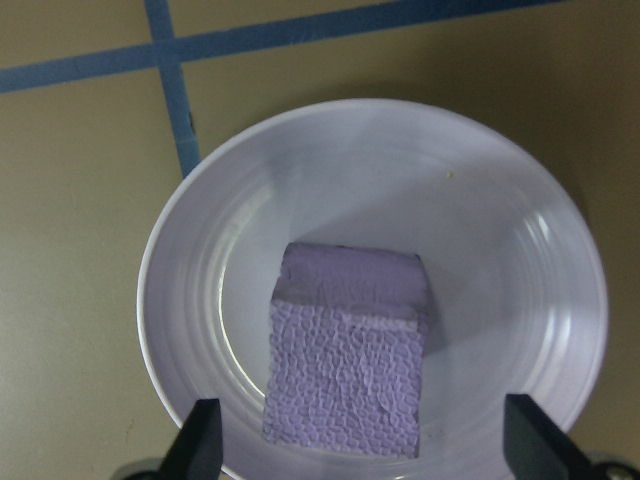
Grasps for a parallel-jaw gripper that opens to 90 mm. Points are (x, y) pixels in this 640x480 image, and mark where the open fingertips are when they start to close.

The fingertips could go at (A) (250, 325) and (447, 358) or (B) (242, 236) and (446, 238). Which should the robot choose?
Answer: A

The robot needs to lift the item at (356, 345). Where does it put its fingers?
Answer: [[253, 333], [441, 348]]

